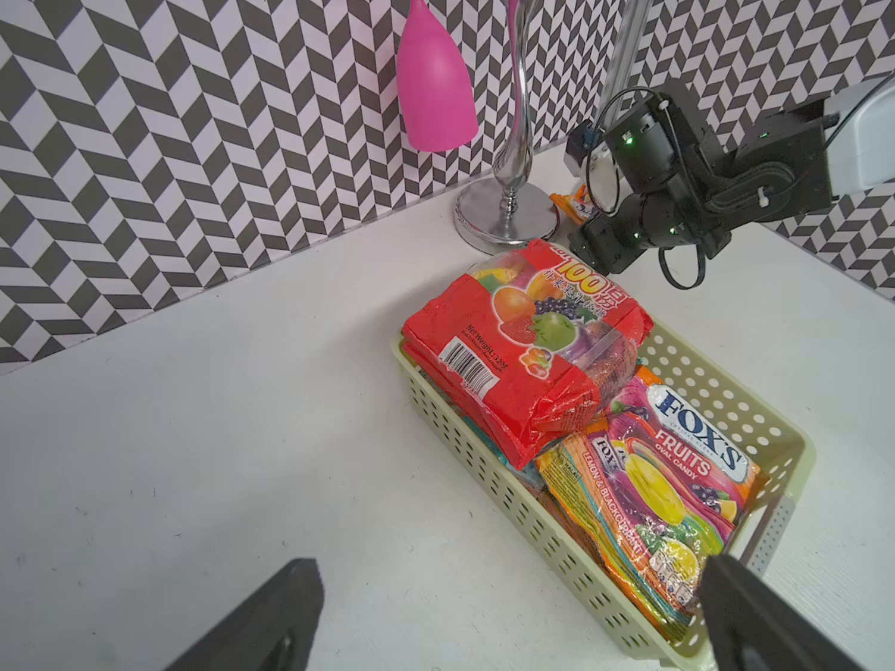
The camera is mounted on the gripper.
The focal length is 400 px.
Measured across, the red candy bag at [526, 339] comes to 161 mm.
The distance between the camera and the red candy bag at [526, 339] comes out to 311 mm.
